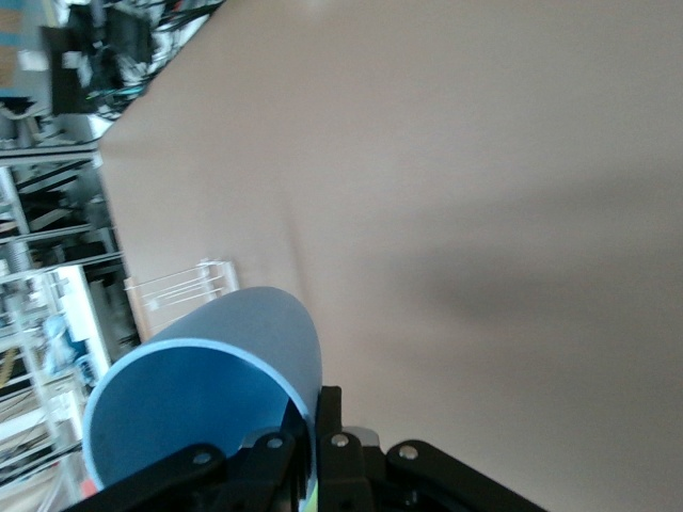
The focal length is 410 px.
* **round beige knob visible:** false
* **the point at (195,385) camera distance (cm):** 20.1
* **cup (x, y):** (208,388)
